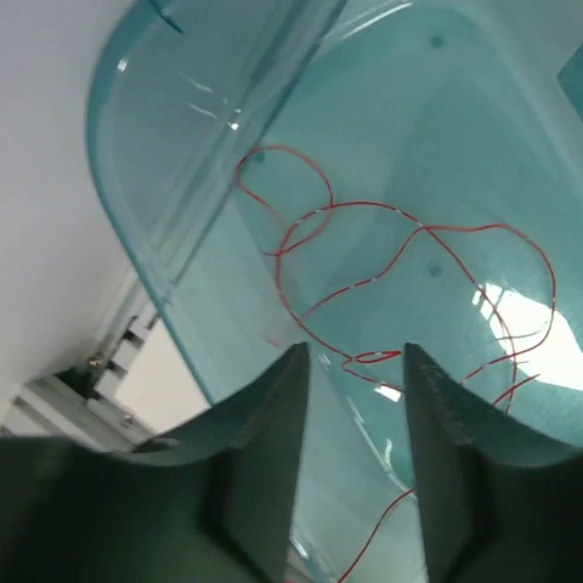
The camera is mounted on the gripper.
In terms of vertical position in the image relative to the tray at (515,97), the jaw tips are further down.
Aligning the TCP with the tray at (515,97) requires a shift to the right.
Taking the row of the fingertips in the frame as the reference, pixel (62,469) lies below it.
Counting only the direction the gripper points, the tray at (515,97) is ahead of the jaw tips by 180 millimetres.
